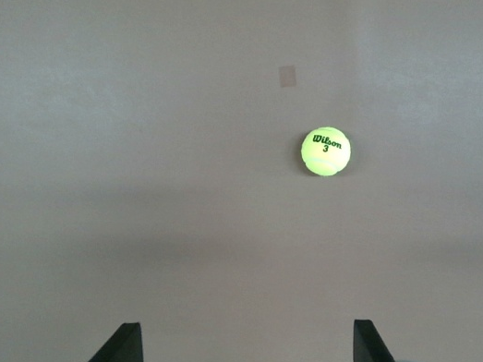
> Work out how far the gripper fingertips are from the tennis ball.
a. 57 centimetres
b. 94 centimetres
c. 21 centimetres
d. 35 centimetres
d. 35 centimetres
